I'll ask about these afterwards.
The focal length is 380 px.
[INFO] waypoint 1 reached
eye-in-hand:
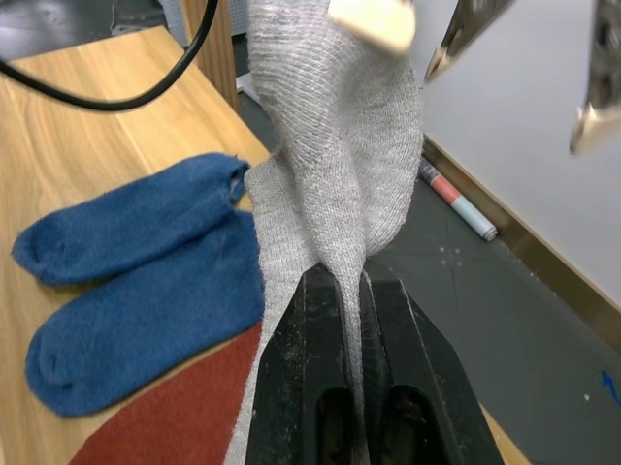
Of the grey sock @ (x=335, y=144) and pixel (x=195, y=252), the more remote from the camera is pixel (x=195, y=252).
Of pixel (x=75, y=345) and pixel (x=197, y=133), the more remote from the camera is pixel (x=197, y=133).
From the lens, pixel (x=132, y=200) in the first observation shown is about 28.6 cm away.
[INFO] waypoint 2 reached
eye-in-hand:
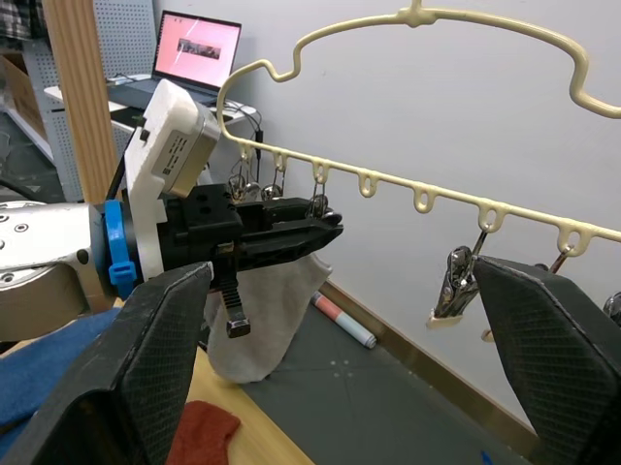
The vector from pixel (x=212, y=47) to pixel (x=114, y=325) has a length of 126.4 cm.
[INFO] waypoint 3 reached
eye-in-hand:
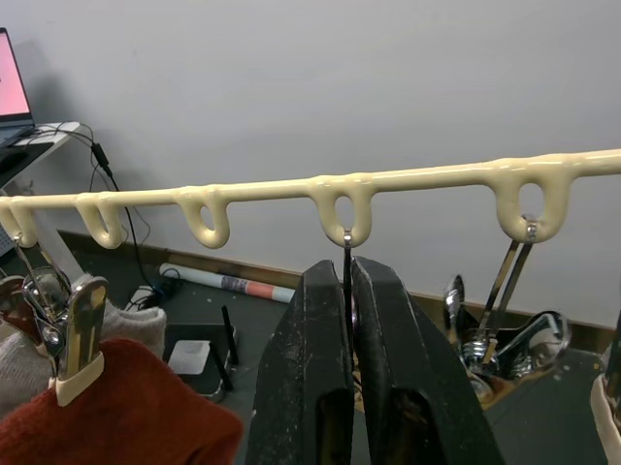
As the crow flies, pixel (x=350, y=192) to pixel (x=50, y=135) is 105.3 cm.
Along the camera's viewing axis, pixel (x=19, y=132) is 92.1 cm out.
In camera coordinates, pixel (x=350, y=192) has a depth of 10.5 cm.
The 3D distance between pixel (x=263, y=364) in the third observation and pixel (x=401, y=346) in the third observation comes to 2.4 cm.
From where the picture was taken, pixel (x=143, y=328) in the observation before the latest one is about 6.7 cm away.
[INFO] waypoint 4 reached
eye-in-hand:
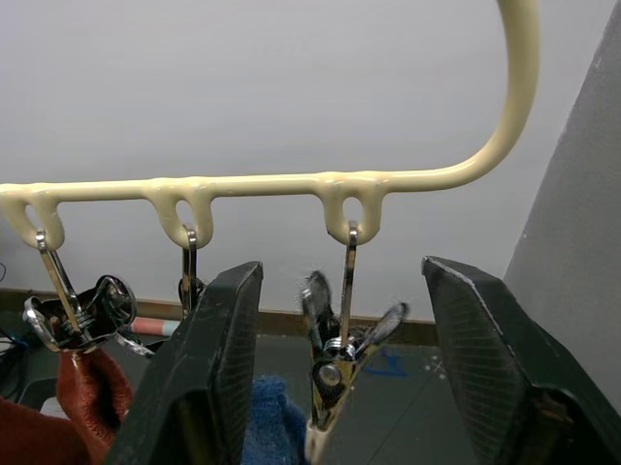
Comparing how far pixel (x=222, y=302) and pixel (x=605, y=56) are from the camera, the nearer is pixel (x=222, y=302).
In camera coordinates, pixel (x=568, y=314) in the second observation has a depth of 6.8 cm.
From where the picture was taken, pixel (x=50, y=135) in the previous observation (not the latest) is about 90.8 cm away.
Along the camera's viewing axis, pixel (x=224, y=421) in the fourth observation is 6.5 cm out.
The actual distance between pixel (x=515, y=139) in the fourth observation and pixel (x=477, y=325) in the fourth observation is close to 6.1 cm.
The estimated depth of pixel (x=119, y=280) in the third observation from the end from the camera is 17.4 cm.
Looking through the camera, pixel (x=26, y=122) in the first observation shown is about 34.2 cm away.
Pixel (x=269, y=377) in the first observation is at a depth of 6.3 cm.
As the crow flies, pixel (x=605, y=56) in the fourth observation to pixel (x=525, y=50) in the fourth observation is 75.3 cm.
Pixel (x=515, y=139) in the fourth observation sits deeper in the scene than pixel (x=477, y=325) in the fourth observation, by 3.3 cm.
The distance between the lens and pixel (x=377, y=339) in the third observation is 6.9 cm.
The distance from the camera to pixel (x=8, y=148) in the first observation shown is 32.2 cm.
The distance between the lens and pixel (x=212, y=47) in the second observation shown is 116.0 cm.
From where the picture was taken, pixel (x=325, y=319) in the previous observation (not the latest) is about 7.2 cm away.
